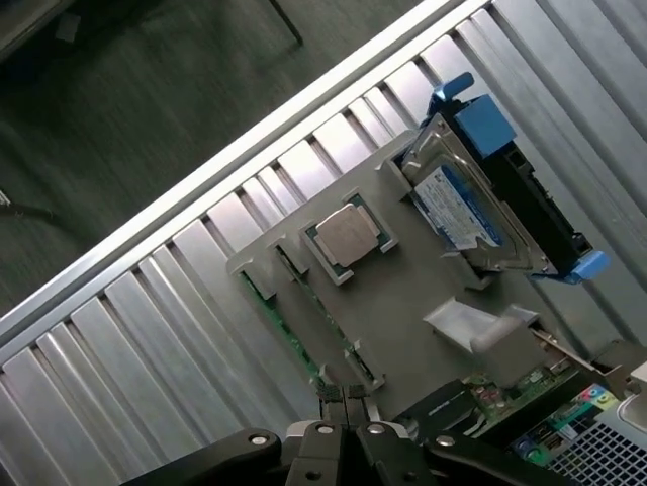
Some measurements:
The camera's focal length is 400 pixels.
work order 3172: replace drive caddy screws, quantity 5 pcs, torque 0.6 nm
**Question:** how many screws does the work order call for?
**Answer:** 5 pcs

**Question:** For this photo, is the point at (x=95, y=307) or the point at (x=25, y=88) closer to the camera?
**Answer:** the point at (x=95, y=307)

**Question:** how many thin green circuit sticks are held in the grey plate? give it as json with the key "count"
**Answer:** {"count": 2}

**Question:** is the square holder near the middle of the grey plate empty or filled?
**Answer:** filled

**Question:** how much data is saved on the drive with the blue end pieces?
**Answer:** can't tell from the photo

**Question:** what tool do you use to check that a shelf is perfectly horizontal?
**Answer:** a spirit level

